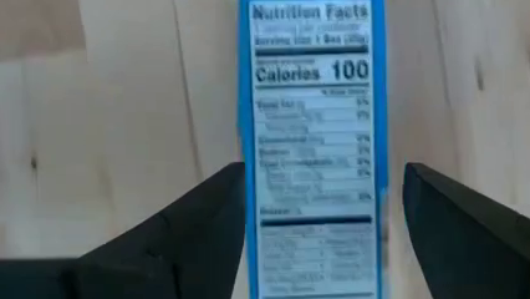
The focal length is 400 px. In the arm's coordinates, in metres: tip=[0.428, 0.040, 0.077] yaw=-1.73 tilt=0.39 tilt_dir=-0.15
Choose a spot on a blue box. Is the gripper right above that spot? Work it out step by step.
Blue box: pixel (310, 122)
Going straight down, the gripper lands at: (324, 173)
Gap right in the image ≈ -0.005 m
Gap up in the image ≈ 0.015 m
Image right, in the arm's axes = (cos(yaw), sin(yaw)) = (cos(-1.73), sin(-1.73)) = (-0.159, -0.987)
Image up, in the arm's axes = (-sin(yaw), cos(yaw)) = (0.987, -0.159)
Move = gap right × image right + gap up × image up = -0.005 × (-0.159, -0.987) + 0.015 × (0.987, -0.159) = (0.016, 0.003) m
Goal = tip + move = (0.428, 0.040) + (0.016, 0.003) = (0.444, 0.043) m
Length of the move = √(0.016² + 0.003²) = 0.016 m
Lined up (within 0.02 m)? 0.016 < 0.02, so yes
